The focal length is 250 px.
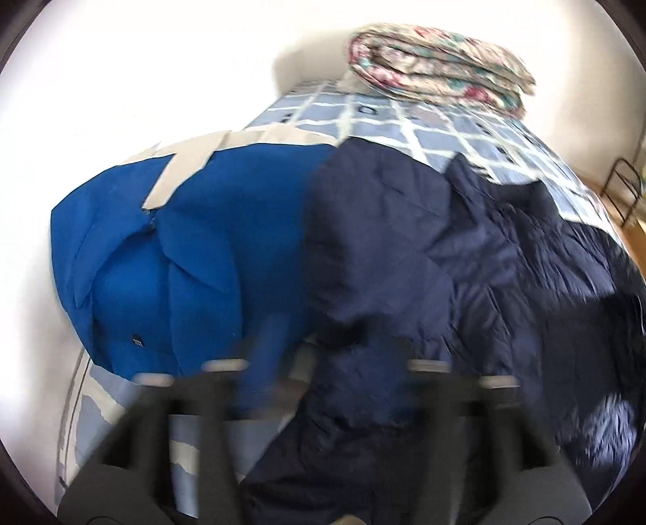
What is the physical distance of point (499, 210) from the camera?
0.276m

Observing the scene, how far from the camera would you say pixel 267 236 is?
0.526ft

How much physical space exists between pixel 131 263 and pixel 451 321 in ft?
0.899

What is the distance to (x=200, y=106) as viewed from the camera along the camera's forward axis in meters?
0.441

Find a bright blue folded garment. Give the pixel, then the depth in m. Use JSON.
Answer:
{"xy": [182, 250], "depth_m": 0.150}

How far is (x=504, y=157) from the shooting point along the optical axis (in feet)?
1.352

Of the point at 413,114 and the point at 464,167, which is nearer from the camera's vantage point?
the point at 464,167

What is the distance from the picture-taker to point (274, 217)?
16.4 cm

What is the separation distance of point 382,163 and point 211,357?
7.78 inches

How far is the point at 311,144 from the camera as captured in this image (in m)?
0.237

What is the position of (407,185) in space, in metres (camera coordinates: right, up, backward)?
(0.080, 0.068, -0.217)

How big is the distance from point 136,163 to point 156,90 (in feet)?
0.732

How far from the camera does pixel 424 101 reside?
659mm

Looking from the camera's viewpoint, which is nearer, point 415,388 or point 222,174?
point 415,388

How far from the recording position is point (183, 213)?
6.43 inches

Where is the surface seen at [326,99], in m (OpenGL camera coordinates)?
(0.010, 0.514, -0.691)

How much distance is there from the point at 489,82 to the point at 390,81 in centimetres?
36.4

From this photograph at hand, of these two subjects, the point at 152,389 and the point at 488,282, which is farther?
the point at 488,282
